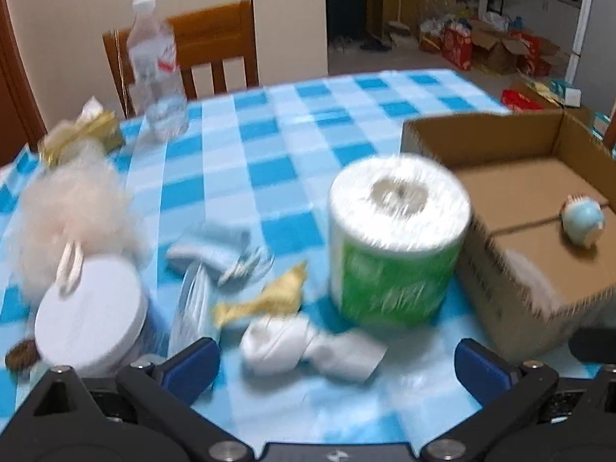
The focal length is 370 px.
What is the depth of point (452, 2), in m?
3.099
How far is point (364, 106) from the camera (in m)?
0.563
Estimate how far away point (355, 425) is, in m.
0.241
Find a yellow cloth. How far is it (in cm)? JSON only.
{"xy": [267, 298], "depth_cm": 27.6}
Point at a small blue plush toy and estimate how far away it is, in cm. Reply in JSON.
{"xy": [583, 219], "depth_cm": 30.9}
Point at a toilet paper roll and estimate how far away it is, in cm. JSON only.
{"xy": [396, 238], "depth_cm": 22.4}
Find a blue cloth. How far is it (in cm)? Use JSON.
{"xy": [210, 248], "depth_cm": 31.5}
